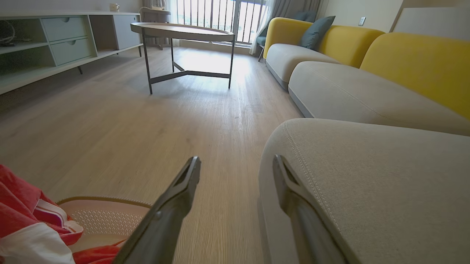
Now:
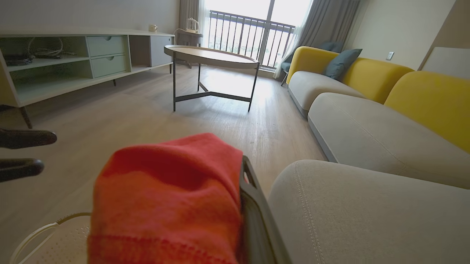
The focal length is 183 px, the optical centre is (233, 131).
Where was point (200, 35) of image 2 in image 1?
[168, 12]
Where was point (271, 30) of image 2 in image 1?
[242, 3]
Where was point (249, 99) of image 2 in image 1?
[229, 76]
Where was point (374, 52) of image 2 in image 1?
[346, 18]
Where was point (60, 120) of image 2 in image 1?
[26, 115]
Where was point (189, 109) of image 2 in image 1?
[167, 91]
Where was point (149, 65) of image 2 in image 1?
[117, 48]
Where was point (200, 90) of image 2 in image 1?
[176, 70]
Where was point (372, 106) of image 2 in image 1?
[348, 70]
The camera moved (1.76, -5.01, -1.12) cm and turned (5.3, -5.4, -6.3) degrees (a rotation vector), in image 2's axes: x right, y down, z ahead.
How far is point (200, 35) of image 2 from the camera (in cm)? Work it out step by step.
Match in image 1: (168, 12)
Lens distortion: small
Without the rotation = (168, 12) rotated by (-5.3, 5.4, 6.3) degrees = (201, 32)
Parallax in y = 32 - 35 = -3 px, too small to triangulate
Estimated depth ~ 312.2 cm
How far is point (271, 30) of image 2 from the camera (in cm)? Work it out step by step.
Match in image 1: (242, 3)
Lens distortion: small
Without the rotation = (242, 3) rotated by (-5.3, 5.4, 6.3) degrees = (271, 28)
Parallax in y = 28 - 30 = -2 px, too small to triangulate
Estimated depth ~ 362.0 cm
